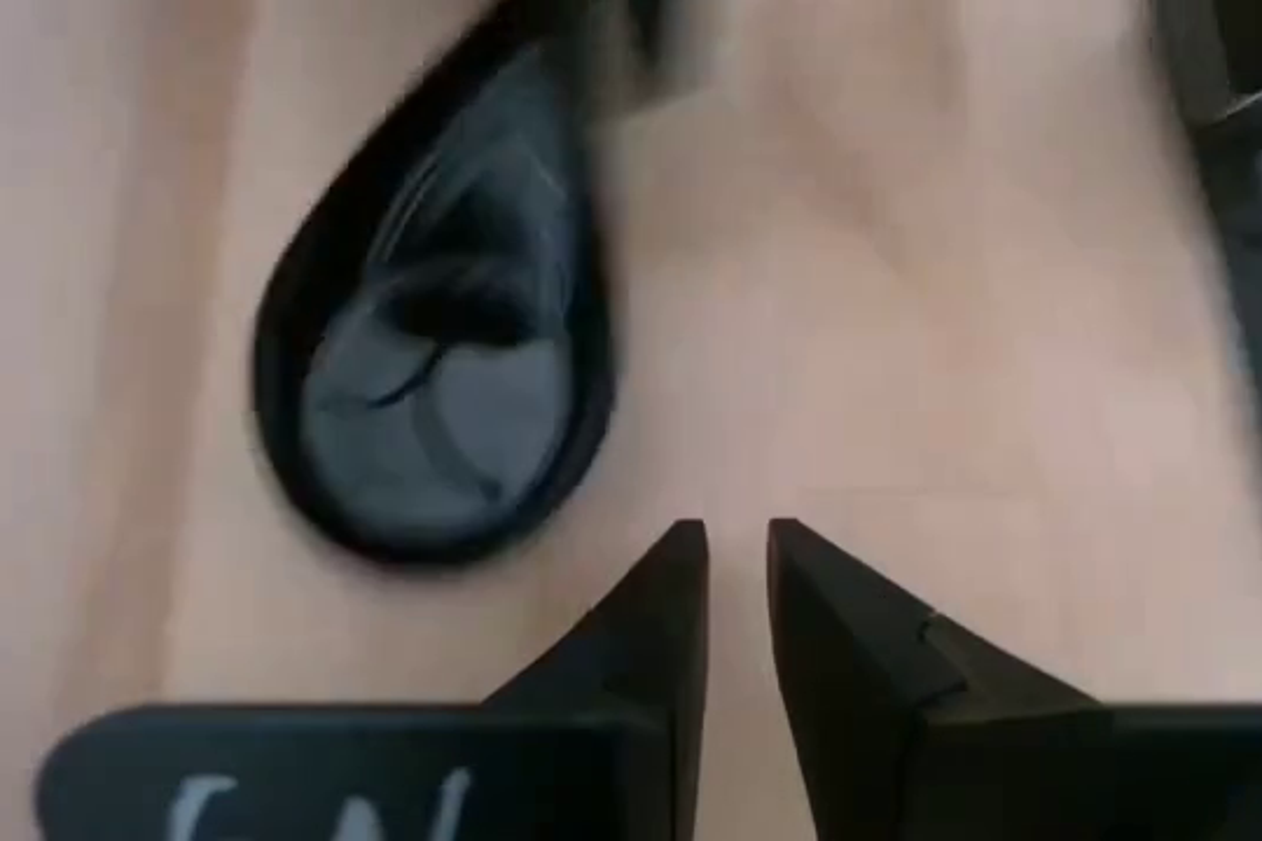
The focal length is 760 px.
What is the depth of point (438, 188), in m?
0.125
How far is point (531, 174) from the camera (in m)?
0.130
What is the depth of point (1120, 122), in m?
0.177
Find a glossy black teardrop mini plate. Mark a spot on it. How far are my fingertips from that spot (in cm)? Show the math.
Where the fingertips would meet: at (742, 561), depth ≈ 11.0 cm
Glossy black teardrop mini plate: at (438, 384), depth ≈ 11.8 cm
Forward = object depth - fingertip depth = 11.8 - 11.0 = 0.8 cm
Right of the fingertips ≈ -4.7 cm
Down from the fingertips ≈ -2.6 cm
Distance = sqrt(forward^2 + right^2 + down^2) = sqrt(0.8^2 + (-4.7)^2 + (-2.6)^2) = 5.4 cm
